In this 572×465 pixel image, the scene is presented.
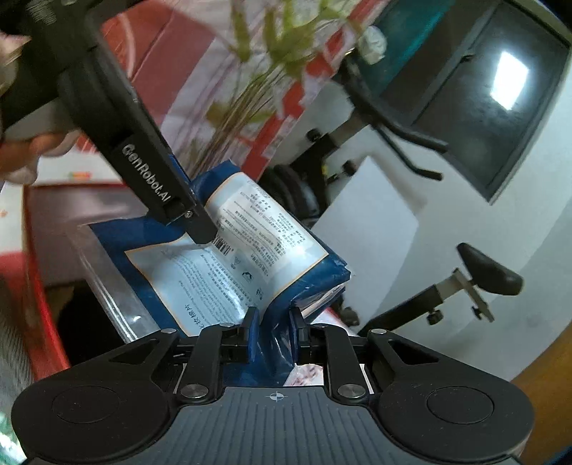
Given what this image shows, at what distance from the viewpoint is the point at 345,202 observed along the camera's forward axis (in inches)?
30.68

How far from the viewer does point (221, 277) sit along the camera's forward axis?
0.162 meters

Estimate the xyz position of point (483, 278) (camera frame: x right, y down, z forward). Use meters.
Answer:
(0.567, 0.075, 0.557)

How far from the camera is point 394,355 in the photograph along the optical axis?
6.8cm

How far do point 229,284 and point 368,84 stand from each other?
1382 millimetres

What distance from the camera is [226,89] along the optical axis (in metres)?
0.520

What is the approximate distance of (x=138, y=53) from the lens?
12.90 inches

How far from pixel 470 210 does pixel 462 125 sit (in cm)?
43.5

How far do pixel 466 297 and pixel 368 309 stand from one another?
462 mm

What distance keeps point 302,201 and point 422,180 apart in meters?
0.507

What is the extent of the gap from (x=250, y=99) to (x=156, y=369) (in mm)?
660

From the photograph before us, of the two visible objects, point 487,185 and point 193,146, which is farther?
point 487,185

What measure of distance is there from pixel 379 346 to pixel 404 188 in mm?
1035

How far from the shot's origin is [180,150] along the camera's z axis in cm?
57.6

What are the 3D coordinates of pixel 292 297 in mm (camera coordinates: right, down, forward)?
(10, 24, 135)

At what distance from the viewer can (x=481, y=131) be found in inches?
33.19

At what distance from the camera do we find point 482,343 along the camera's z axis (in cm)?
62.7

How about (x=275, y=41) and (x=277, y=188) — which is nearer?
(x=275, y=41)

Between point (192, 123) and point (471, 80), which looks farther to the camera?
point (471, 80)

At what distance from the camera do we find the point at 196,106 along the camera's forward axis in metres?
0.510

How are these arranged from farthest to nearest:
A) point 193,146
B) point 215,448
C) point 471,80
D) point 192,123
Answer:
point 471,80, point 193,146, point 192,123, point 215,448

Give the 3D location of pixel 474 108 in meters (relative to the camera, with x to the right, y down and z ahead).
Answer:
(0.928, -0.657, 0.841)

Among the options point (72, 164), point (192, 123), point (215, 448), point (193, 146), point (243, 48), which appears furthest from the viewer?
point (193, 146)
